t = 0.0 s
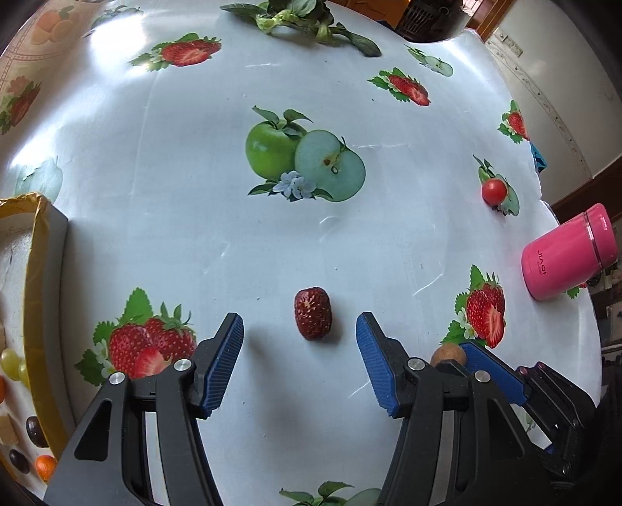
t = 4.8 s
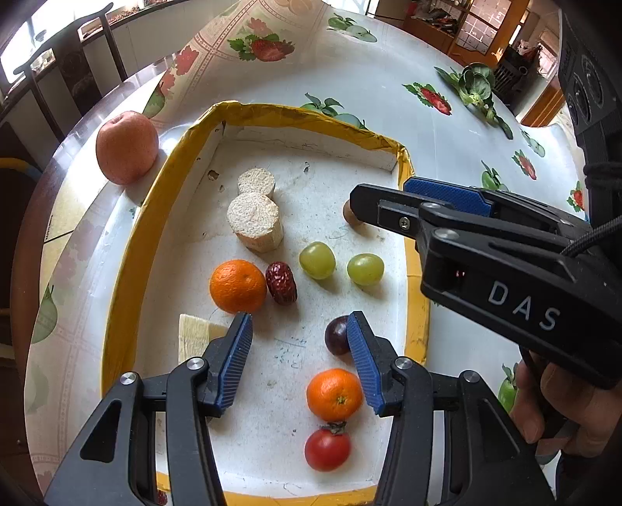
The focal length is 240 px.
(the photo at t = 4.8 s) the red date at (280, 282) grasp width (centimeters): 2
